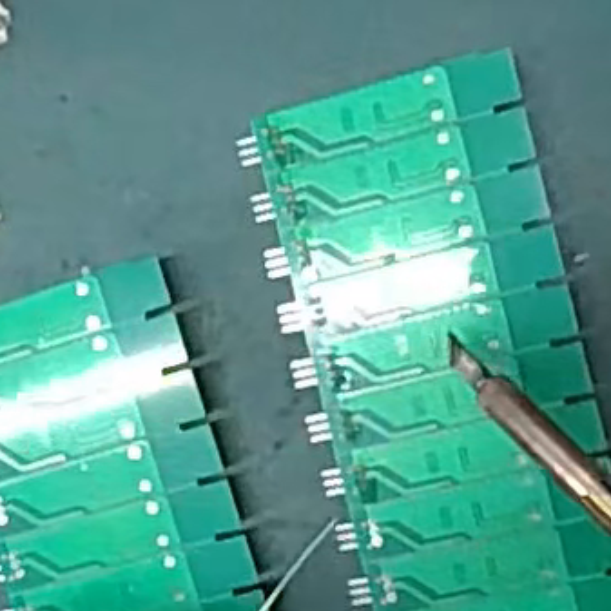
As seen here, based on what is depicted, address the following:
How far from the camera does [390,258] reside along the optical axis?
0.282m

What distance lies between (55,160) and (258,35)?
0.194 feet

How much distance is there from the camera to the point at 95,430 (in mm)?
284

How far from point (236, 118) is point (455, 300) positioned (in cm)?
7.0

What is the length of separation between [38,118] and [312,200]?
0.236 ft

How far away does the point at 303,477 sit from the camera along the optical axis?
289mm

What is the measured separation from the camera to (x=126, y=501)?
283 mm

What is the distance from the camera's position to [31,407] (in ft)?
0.937

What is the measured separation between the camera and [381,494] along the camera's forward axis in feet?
0.929

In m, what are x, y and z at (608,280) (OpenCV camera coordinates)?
(0.074, -0.006, 0.286)

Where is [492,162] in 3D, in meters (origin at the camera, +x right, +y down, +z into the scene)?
(0.044, -0.033, 0.276)

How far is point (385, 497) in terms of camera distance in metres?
0.283

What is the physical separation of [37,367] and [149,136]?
6.3 centimetres

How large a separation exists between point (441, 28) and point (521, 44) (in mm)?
20

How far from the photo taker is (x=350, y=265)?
0.283 metres

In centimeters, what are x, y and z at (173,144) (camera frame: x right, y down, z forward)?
(-3.3, -4.0, 29.2)

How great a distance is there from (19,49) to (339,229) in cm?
9.2

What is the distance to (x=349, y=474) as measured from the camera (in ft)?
0.933
